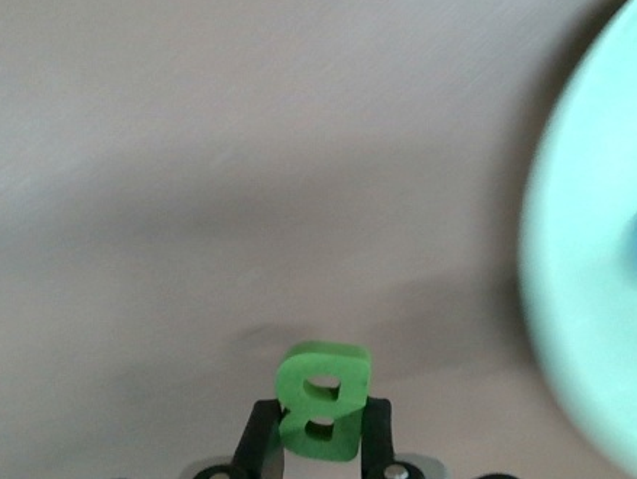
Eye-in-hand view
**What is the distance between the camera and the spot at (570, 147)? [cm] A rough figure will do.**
17cm

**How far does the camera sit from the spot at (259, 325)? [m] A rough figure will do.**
0.20m

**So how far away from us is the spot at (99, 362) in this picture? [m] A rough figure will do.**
0.21m

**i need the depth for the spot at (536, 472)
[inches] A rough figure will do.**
8in

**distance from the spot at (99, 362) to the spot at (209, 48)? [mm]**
119mm

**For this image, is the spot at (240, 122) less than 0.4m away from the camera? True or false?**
true

